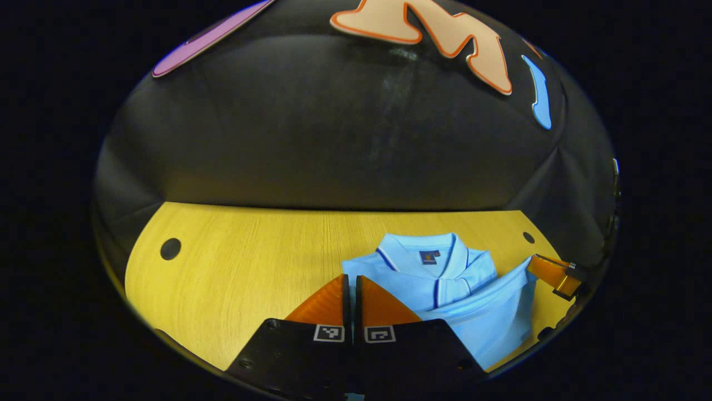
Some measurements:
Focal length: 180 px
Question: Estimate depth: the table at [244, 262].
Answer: Approx. 0.193 metres.

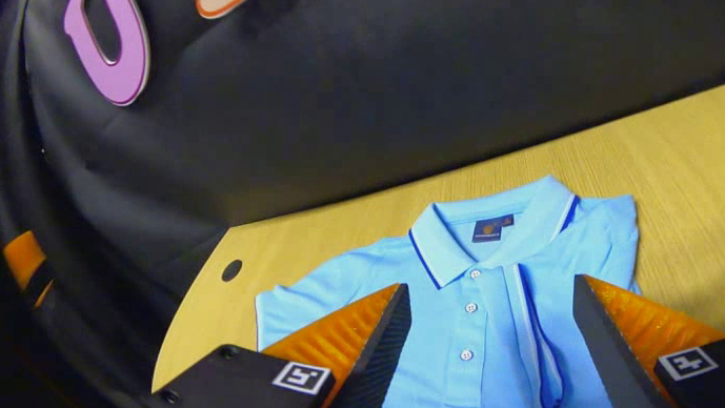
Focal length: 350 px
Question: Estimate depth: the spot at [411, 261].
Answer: Approx. 0.311 metres.

